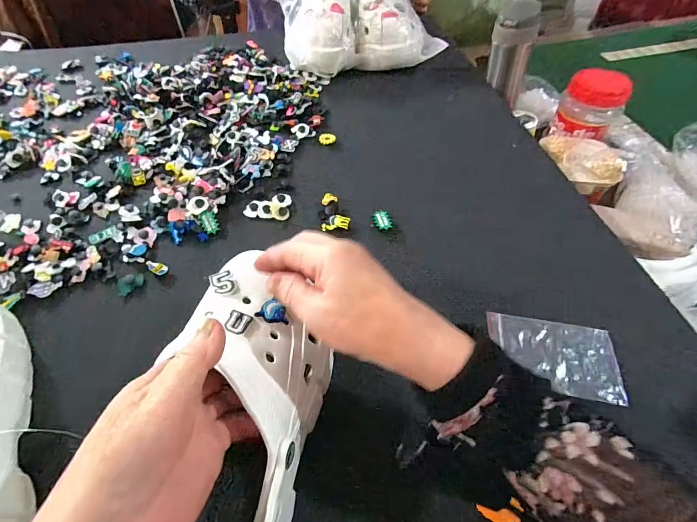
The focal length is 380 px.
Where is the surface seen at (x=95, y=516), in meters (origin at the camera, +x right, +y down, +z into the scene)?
(-0.105, 0.106, 0.155)

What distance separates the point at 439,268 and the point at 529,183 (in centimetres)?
19.0

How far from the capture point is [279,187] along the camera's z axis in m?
0.490

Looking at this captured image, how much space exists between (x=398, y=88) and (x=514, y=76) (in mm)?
198

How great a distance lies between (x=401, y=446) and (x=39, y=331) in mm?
360

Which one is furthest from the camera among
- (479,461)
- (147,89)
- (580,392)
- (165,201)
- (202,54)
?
(202,54)

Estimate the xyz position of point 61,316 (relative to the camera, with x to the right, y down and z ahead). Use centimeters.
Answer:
(-29.6, 5.6, 37.2)

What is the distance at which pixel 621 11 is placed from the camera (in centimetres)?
170.4

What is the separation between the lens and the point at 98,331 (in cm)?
36.3

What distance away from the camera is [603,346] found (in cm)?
37.3

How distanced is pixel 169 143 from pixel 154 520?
1.638ft

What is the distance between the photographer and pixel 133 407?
0.594 ft

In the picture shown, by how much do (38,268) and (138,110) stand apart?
1.004ft

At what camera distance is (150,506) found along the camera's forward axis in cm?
17.2

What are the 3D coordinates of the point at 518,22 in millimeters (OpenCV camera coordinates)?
(267, -379, 595)

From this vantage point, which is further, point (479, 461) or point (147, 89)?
point (147, 89)

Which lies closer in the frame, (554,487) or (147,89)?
(554,487)

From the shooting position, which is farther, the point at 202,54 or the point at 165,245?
the point at 202,54

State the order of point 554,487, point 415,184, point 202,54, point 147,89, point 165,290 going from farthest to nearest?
point 202,54 → point 147,89 → point 415,184 → point 165,290 → point 554,487

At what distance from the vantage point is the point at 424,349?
219 mm

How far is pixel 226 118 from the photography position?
1.891 feet

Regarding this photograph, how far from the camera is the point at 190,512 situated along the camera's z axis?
194 mm

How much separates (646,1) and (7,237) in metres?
2.336
